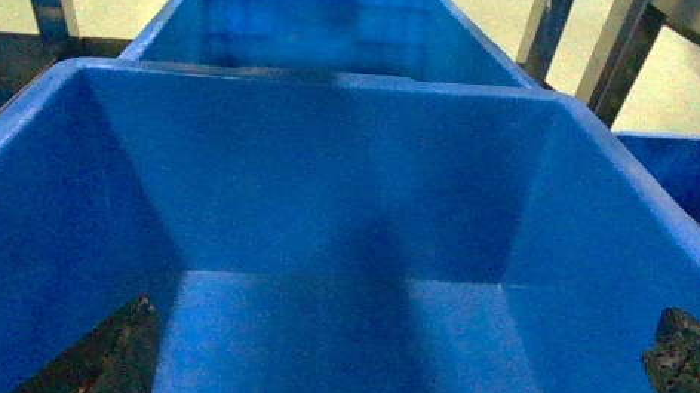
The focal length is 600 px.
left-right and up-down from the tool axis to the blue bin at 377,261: right by 0.01 meters, then down by 0.22 meters
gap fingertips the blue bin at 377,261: 0.38 meters
